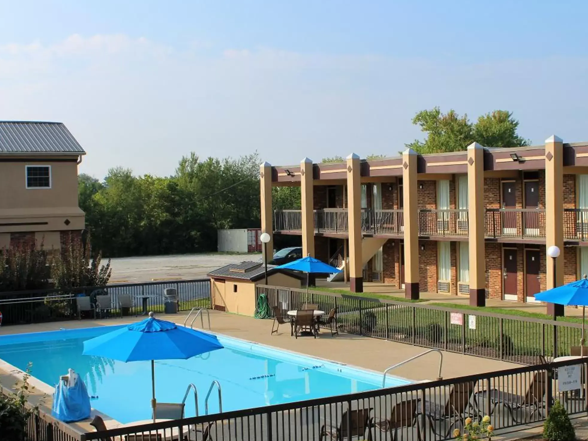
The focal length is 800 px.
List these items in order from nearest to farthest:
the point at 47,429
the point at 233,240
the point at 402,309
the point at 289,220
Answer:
the point at 47,429 < the point at 402,309 < the point at 289,220 < the point at 233,240

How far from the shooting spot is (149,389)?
18.9m

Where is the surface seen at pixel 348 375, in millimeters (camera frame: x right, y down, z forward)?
(1258, 3550, 18232)

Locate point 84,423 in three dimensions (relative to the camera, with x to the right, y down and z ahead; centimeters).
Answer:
(-364, 354, 1395)

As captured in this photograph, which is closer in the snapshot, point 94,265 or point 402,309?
point 402,309

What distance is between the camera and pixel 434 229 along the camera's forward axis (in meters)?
33.3

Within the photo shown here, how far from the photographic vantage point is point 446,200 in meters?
34.3

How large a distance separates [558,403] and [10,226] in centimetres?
2629

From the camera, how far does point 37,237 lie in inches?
1317

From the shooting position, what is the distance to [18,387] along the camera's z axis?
442 inches

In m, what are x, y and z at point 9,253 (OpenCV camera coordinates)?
(-9.93, 1.16, 28.08)

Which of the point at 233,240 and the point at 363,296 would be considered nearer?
the point at 363,296

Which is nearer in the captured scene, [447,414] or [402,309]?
[447,414]

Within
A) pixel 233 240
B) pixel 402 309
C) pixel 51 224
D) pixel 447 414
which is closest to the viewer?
pixel 447 414

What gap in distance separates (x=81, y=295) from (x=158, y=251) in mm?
40051

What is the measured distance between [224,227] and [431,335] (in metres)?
50.2

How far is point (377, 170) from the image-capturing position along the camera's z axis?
1369 inches

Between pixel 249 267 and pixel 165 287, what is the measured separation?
3.86 m

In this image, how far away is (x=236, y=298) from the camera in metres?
27.9

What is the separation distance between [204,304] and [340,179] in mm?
10349

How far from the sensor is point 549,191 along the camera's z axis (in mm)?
26510

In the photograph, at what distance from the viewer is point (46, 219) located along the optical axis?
33.5 m

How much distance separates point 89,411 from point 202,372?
601cm
